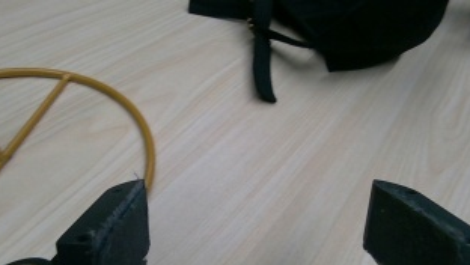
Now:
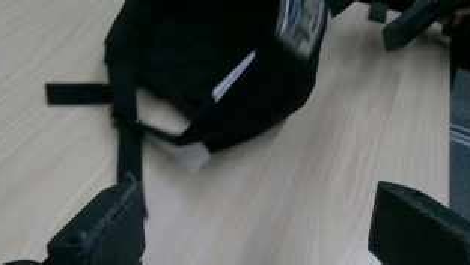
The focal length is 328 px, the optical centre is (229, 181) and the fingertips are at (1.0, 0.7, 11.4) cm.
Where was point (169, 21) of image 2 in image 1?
out of view
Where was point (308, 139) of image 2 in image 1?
[418, 79]
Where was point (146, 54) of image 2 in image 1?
out of view
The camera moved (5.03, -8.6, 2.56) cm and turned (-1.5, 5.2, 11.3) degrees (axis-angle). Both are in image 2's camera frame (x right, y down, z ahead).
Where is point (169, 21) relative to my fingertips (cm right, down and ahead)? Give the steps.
Match in image 1: out of view, so can't triangulate
Depth by eye: about 31.4 cm
Right of the camera = (x - centre x) * depth / focal length = (169 - 229) * 31.4 / 328 = -5.7 cm
Down from the camera = (y - centre y) * depth / focal length = (21 - 181) * 31.4 / 328 = -15.3 cm
From the fingertips = (right, down, depth) - fingertips = (-5.7, -15.3, 31.4) - (1.0, 0.7, 11.4) = (-6.7, -16.0, 20.0) cm
Between the fingers? no
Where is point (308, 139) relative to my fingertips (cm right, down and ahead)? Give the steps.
Match in image 1: (418, 79)
Lens distortion: small
With the camera's turn undone = (418, 79) rotated by (1.5, -5.2, -11.3) degrees = (359, 43)
Disparity in y = 43 - 139 = -96 px
Pixels from centre = 43 - 181 = -138 px
Depth = (focal length * move down - pixels from centre * move ahead) / disparity = (328 * (-8.6) - (-138) * 2.56) / (-96) = (-2820.8 - (-353.28)) / (-96) = -2467.52 / (-96) = 25.7 cm
Right of the camera = (x - centre x) * depth / focal length = (308 - 229) * 25.7 / 328 = 6.2 cm
Down from the camera = (y - centre y) * depth / focal length = (139 - 181) * 25.7 / 328 = -3.3 cm
From the fingertips = (right, down, depth) - fingertips = (6.2, -3.3, 25.7) - (1.0, 0.7, 11.4) = (5.2, -4.0, 14.3) cm
Between the fingers? no
